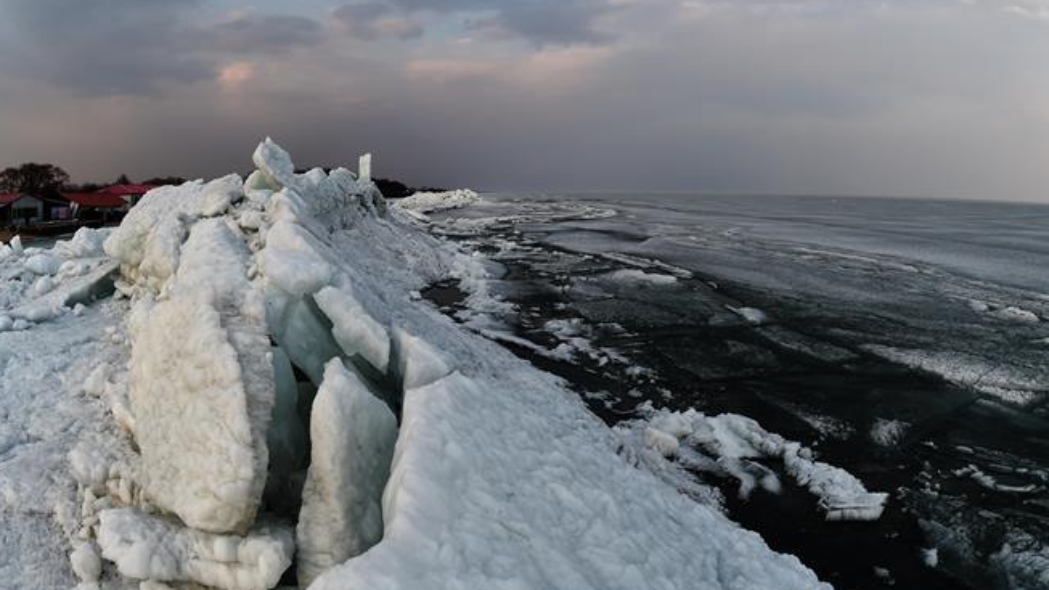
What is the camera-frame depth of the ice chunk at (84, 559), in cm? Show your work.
Edges: (86, 541), (86, 582)
Physical span parallel to the image plane ≈ 27.3 cm
Span in the image = 582 - 541 = 41 px
Focal length ≈ 650 px
Depth = focal length × physical span / span in the image = 650 × 27.3 / 41 = 432.8 cm
